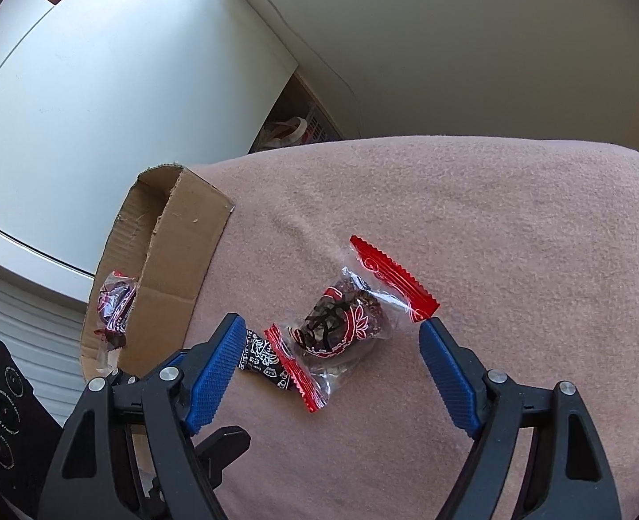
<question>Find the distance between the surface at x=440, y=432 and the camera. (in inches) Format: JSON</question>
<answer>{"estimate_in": 4.0}</answer>
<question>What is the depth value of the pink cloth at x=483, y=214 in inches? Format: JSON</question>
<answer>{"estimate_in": 4.9}</answer>
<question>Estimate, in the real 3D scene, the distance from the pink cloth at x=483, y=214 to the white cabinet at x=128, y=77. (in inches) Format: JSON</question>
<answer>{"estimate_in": 19.1}</answer>
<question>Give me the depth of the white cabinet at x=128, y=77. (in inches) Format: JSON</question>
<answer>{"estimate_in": 10.7}</answer>
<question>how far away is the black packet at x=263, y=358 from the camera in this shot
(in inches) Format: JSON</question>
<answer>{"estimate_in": 6.1}</answer>
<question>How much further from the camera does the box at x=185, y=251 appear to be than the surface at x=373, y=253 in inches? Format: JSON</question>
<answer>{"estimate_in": 3.1}</answer>
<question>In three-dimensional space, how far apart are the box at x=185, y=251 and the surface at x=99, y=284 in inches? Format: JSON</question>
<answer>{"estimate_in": 7.4}</answer>
